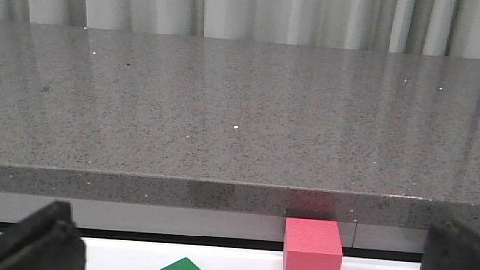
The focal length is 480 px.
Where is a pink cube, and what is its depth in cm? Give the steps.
Pixel: (314, 254)
Opposite edges: (284, 255), (341, 259)
Apparent span = sqrt((341 - 284)^2 + (259 - 255)^2) = 57 px
Real span ≈ 6.0 cm
Depth = focal length * real span / apparent span = 480 * 6.0 / 57 = 50.5 cm
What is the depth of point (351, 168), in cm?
60.8
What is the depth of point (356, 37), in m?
1.117
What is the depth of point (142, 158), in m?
0.596
